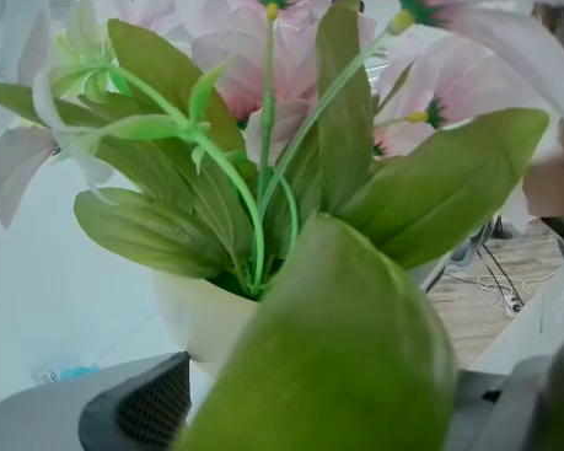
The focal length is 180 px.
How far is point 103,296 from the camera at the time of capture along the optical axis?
498 mm

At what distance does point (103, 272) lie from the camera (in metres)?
0.521

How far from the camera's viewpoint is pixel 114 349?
470 millimetres

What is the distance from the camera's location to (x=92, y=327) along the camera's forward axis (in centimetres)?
42.3

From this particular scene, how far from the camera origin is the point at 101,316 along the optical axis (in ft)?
1.534
